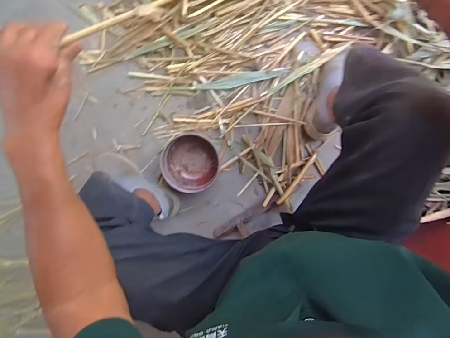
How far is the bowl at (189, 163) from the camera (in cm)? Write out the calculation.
Edge pixels: (189, 133), (189, 193)
Physical size ≈ 17.1 cm
Size in the image = 193 - 133 = 60 px
Focal length ≈ 300 px
Depth = focal length * physical size / size in the image = 300 * 17.1 / 60 = 85.5 cm
